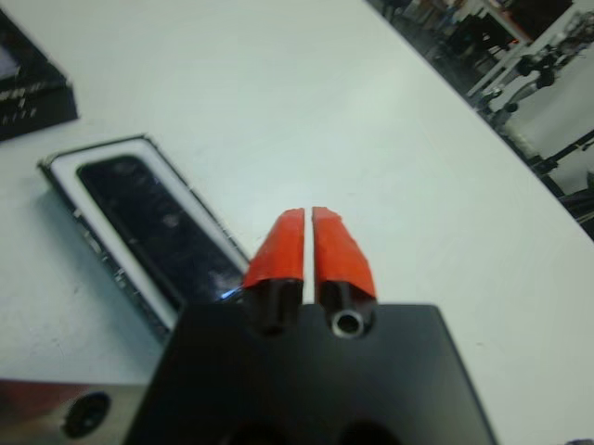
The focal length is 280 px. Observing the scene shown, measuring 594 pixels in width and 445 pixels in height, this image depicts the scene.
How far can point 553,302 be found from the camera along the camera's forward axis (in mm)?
283

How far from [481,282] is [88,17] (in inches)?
14.78

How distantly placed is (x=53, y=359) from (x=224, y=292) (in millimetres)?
66

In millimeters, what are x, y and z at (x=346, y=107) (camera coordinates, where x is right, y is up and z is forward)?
(42, 139, 289)

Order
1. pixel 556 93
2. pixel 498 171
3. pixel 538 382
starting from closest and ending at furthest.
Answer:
pixel 538 382
pixel 498 171
pixel 556 93

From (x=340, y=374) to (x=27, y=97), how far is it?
0.588 feet

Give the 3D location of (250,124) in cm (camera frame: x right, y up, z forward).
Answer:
(-4.3, 8.9, 21.3)

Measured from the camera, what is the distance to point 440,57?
10.225ft

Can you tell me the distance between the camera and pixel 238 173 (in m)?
0.184

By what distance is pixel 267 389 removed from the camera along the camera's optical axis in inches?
1.80

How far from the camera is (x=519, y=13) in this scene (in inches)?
99.59

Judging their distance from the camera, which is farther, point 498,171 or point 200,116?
point 498,171

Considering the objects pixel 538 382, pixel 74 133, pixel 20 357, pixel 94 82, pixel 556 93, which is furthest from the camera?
pixel 556 93

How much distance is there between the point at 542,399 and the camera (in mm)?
209

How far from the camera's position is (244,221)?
0.169 metres

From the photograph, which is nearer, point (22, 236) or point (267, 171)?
point (22, 236)

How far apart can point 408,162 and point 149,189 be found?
0.248m

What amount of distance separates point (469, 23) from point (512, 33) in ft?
1.696

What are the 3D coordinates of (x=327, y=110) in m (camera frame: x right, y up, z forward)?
(0.021, 0.126, 0.270)

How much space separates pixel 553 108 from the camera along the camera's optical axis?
8.266 ft

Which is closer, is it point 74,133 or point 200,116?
point 74,133

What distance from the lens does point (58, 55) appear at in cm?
16.8

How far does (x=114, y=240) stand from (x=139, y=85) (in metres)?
0.130
